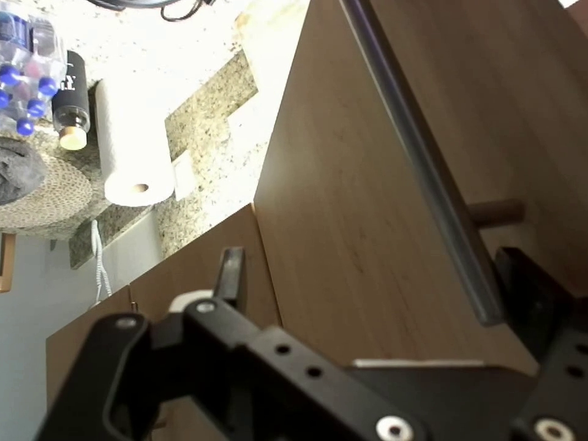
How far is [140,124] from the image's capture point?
1.024 metres

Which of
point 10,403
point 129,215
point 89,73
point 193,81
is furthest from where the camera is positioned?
point 10,403

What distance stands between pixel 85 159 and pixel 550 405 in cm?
121.8

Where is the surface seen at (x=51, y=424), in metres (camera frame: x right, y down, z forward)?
(-0.042, 0.036, 0.078)

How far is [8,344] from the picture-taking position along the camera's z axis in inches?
65.22

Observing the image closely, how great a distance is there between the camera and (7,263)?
4.943 feet

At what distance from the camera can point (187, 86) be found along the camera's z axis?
116.9 centimetres

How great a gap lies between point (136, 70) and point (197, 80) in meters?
0.153

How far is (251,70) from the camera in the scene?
1065mm

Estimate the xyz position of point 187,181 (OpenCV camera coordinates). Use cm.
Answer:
(-27.3, -9.9, 114.3)

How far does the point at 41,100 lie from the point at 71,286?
2.508 feet

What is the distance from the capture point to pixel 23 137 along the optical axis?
100.5 cm

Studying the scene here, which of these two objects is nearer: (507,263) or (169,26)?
(507,263)

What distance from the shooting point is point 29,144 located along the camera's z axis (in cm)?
101.2

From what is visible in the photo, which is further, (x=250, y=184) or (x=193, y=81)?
(x=193, y=81)

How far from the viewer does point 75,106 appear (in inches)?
36.41

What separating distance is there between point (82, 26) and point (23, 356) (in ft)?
3.950
